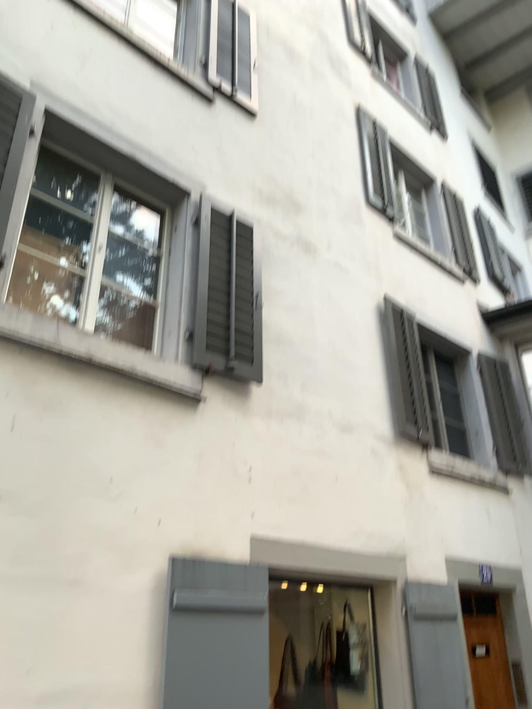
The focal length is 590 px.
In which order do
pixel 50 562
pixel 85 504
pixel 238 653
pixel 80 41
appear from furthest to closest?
1. pixel 80 41
2. pixel 238 653
3. pixel 85 504
4. pixel 50 562

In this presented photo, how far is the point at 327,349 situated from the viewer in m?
4.83

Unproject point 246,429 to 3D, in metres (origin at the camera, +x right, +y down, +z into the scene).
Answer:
(-0.13, 0.50, 3.88)

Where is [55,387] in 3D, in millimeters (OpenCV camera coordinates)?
(-1078, 179, 3016)

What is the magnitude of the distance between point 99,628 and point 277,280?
278cm

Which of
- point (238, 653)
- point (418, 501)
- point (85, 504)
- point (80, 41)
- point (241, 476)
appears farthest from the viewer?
point (418, 501)

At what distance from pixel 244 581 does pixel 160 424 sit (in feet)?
3.28

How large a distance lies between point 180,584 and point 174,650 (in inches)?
12.1

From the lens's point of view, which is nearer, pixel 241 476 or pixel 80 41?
pixel 241 476

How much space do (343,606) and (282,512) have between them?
114 centimetres

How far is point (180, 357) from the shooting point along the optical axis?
370 centimetres

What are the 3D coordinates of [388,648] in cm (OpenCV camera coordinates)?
(87, 212, 425)

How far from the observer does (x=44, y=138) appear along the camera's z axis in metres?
3.71

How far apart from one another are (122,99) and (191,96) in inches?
30.2

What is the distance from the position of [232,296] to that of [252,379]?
61 cm

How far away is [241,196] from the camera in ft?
15.4

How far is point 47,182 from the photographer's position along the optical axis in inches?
161

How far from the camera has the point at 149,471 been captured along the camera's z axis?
10.6ft

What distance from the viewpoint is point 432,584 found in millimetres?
4535

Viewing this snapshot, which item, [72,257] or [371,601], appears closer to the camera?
[72,257]

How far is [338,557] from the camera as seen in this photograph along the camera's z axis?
13.4 ft

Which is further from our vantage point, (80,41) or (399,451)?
(399,451)

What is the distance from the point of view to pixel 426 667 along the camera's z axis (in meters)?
4.18
